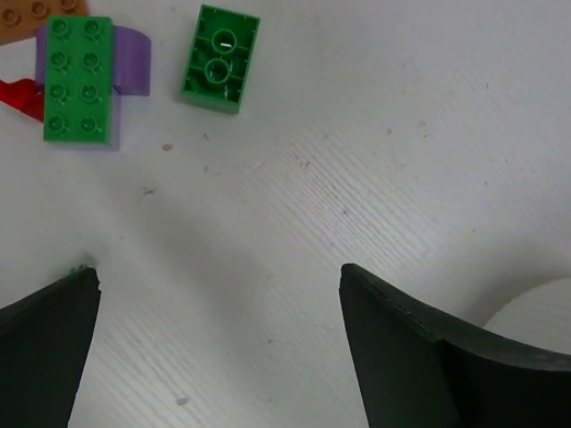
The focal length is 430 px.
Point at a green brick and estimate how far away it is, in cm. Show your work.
Position in the image: (222, 58)
Edge pixels: (207, 106), (231, 11)
Span in the image = sqrt((231 - 207)^2 + (106 - 11)^2) = 98 px
Physical span: about 5.0 cm
Depth = focal length * physical span / span in the image = 430 * 5.0 / 98 = 21.9 cm
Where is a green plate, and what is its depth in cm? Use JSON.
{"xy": [80, 77], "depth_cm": 21.4}
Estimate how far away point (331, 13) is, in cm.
24.5
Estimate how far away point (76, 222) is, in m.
0.24
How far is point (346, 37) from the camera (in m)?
0.24
